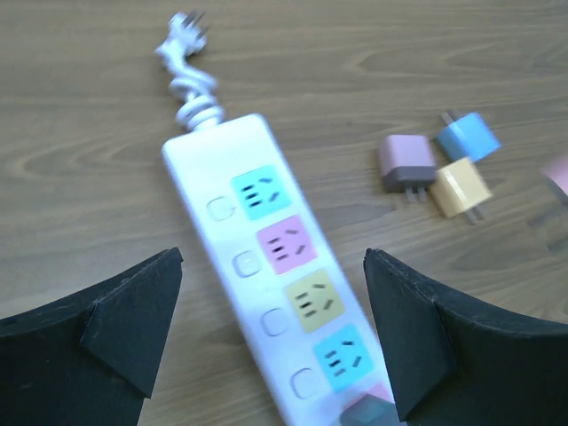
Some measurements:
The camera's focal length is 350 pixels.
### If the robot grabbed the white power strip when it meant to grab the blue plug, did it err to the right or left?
left

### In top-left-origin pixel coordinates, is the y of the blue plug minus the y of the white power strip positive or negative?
negative

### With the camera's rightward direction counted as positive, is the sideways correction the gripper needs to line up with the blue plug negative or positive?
positive

